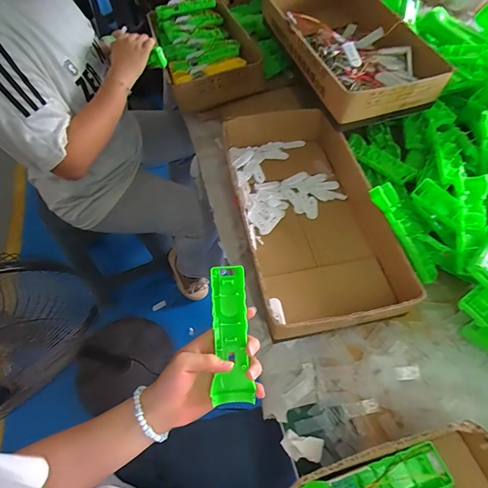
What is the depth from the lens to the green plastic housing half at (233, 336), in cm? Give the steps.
Edge pixels: (233, 265), (232, 404)
Actual size across the line of sight: about 16.9 cm
Apparent size = sqrt((233 - 232)^2 + (404 - 265)^2) = 139 px
Focal length: about 320 px
Distance from the camera = focal length * actual size / apparent size = 320 * 16.9 / 139 = 38.9 cm
